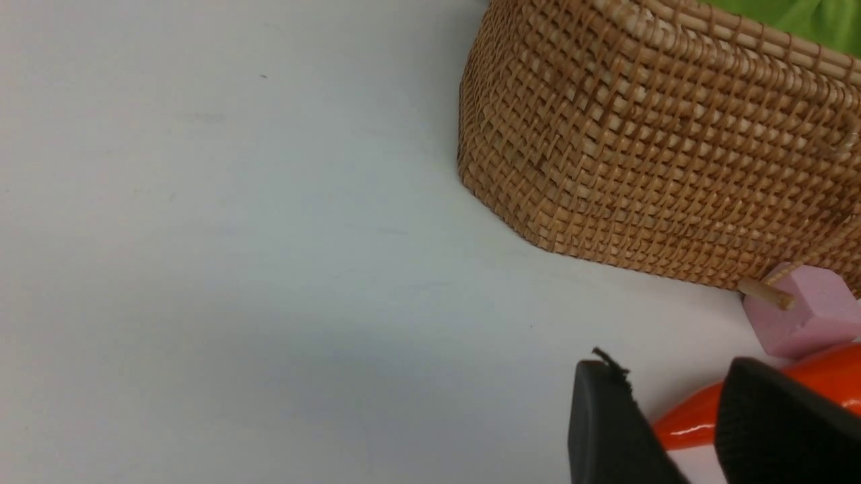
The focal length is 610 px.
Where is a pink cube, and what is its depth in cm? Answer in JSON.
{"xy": [796, 331], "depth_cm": 29.4}
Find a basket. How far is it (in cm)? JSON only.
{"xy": [659, 146], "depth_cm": 26.4}
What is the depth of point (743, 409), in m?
0.11
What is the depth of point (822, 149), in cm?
26.4
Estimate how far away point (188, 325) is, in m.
0.22
